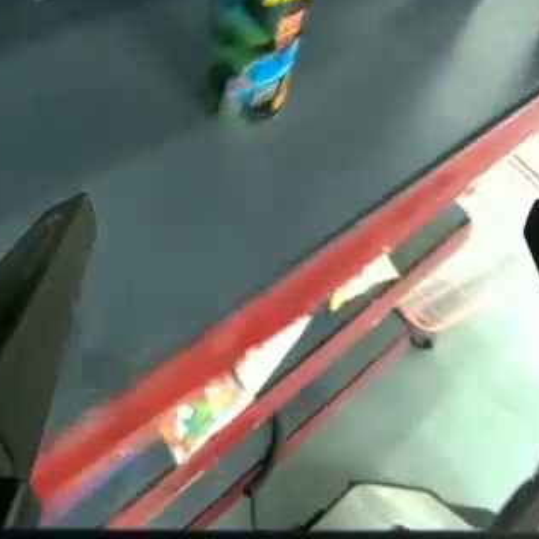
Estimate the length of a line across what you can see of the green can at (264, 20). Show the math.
Physical size: about 6.3 cm
Opposite edges: (212, 14), (301, 25)
Size in pixels = sqrt((301 - 212)^2 + (25 - 14)^2) = 90 px
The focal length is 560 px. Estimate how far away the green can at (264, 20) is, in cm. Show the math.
Depth = focal length * physical size / size in pixels = 560 * 6.3 / 90 = 39.2 cm
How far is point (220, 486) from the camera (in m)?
1.081
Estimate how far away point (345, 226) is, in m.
0.414
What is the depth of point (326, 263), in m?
0.401
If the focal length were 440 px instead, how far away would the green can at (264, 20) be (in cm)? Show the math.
Depth = focal length * physical size / size in pixels = 440 * 6.3 / 90 = 30.8 cm
